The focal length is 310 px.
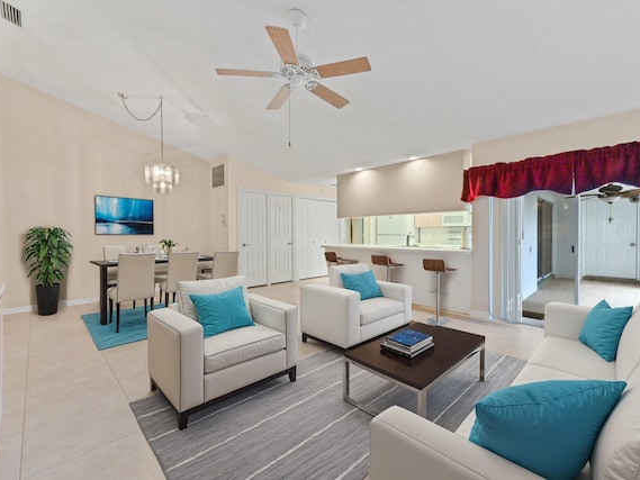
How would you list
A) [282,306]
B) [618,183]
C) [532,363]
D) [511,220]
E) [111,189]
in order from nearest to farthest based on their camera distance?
[532,363] < [282,306] < [618,183] < [511,220] < [111,189]

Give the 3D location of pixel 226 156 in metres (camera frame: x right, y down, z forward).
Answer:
(-1.96, -1.76, 6.71)

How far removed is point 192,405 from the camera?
2106 millimetres

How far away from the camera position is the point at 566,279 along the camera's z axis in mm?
4045

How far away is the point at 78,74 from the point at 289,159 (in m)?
3.32

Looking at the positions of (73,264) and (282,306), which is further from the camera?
(73,264)

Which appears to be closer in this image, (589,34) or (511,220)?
(589,34)

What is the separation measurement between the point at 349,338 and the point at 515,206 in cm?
303

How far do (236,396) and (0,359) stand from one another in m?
1.50

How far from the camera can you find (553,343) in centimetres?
227

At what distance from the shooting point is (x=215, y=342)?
2.34 m

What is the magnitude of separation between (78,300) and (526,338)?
22.7 ft

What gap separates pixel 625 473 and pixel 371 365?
4.69 ft

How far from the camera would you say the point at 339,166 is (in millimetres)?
6125

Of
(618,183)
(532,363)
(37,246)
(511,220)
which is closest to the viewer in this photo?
(532,363)

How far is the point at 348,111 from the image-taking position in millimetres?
4099

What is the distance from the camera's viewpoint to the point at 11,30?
3.94 metres

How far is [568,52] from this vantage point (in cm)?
249

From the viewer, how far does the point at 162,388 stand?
7.59 ft

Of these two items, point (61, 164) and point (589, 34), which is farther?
point (61, 164)

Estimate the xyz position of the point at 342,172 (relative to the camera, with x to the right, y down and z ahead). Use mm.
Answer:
(489, -1417, 6527)

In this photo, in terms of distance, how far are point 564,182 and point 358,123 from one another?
2.66 m

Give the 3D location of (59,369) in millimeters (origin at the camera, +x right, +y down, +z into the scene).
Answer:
(-2433, 1212, 3044)
